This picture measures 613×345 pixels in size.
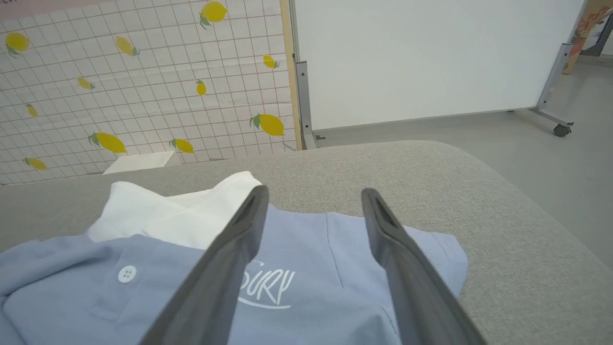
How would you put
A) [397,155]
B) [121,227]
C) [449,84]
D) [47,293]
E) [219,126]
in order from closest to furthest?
[47,293], [121,227], [397,155], [219,126], [449,84]

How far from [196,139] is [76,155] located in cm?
44.9

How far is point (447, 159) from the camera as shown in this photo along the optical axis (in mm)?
356

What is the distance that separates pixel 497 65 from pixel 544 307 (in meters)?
1.103

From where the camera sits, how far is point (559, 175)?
29.04 inches

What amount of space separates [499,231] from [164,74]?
2.799 ft

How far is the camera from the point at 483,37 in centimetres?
86.8

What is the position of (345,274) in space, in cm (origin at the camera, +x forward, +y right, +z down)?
(19.3, 3.1, 8.5)

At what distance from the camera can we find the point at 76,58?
64.4cm

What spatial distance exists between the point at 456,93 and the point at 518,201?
2.910ft

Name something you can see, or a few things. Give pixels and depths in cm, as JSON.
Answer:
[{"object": "chest logo", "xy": [266, 288], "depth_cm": 18.1}]

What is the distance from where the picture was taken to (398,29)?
834 millimetres

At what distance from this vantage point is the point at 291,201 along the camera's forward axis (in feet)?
0.899

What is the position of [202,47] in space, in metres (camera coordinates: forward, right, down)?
(0.663, -0.299, -0.358)

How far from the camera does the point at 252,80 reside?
728 mm

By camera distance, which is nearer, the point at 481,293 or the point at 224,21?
the point at 481,293

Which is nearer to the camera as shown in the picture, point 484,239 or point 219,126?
point 484,239

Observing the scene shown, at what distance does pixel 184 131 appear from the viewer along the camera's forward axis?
80.7 centimetres
